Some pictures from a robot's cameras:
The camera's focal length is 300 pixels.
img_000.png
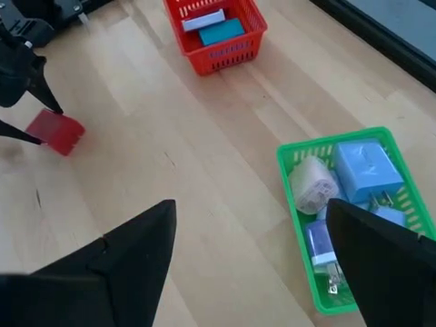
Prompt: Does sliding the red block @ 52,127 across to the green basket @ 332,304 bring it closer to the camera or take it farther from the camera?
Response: Closer.

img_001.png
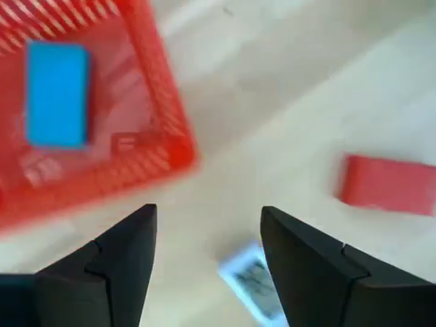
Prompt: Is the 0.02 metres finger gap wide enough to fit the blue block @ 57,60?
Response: Nope.

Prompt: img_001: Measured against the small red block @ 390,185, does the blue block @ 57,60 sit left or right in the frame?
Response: Left.

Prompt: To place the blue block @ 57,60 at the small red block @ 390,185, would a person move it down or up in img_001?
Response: Down.

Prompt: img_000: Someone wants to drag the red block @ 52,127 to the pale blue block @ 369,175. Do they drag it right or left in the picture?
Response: Right.

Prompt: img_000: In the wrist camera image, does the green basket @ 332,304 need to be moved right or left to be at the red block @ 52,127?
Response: Left.

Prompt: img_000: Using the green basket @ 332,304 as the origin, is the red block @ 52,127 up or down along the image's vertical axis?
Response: Up.

